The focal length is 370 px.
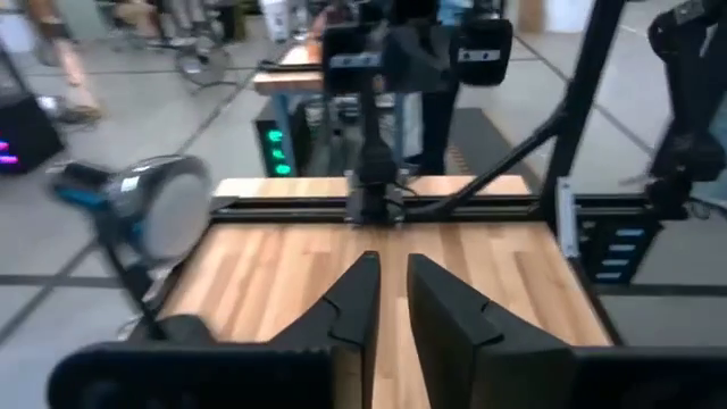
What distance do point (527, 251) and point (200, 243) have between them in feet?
2.177

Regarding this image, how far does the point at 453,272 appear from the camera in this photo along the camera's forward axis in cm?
67.3

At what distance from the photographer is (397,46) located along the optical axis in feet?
1.099

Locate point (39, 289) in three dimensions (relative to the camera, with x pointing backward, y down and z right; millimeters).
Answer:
(-1875, 417, -1687)

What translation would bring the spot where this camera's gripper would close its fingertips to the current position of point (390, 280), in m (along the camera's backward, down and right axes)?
(-0.556, 0.111, 0.032)

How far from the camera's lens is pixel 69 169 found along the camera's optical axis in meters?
0.391

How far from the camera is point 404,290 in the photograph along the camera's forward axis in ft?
2.112

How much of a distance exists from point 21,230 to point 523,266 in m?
2.949

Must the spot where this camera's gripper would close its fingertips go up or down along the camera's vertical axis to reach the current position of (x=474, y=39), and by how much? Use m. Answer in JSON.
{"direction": "up", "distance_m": 0.188}

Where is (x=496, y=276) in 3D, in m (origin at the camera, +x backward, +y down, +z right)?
(-0.659, 0.123, 0.234)

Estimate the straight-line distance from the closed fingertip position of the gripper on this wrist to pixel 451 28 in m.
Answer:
0.307

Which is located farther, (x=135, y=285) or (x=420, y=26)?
(x=135, y=285)

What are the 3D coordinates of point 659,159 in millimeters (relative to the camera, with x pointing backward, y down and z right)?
(-761, -102, 613)

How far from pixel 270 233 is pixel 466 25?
0.573 m

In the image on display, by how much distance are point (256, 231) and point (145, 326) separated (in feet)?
0.973

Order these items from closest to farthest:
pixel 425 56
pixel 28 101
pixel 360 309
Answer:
pixel 360 309, pixel 425 56, pixel 28 101

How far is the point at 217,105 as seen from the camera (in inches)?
145.51

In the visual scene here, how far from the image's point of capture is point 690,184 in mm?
716

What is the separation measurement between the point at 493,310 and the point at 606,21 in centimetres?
60.5

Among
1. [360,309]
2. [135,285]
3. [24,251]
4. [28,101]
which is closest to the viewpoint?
[360,309]

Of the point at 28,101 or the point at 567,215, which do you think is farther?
the point at 28,101

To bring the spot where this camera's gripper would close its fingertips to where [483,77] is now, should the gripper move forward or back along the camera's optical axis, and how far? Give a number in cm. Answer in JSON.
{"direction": "forward", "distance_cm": 27.6}

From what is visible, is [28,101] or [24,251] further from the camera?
[28,101]

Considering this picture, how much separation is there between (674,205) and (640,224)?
7.2 cm

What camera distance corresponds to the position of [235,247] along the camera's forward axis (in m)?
0.758

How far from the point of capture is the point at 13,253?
6.931 feet

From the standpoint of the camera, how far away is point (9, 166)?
2798 mm
